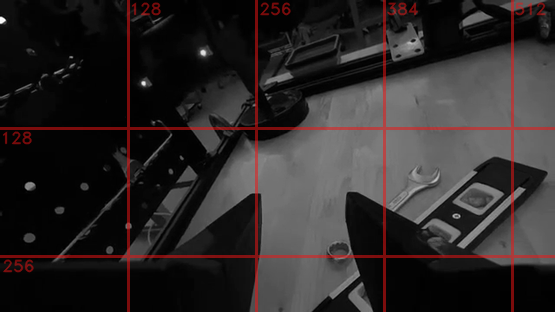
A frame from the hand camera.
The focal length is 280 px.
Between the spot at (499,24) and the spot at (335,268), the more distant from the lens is the spot at (499,24).
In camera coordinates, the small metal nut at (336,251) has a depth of 26cm.
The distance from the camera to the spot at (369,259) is 9cm.
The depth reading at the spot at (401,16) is 60cm.
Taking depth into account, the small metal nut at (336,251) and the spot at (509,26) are 44cm apart.
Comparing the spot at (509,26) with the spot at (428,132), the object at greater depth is the spot at (509,26).
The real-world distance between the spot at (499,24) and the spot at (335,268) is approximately 47cm.
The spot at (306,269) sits 26cm from the camera.
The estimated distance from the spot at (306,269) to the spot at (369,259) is 18cm.
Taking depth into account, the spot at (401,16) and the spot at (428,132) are 39cm apart.
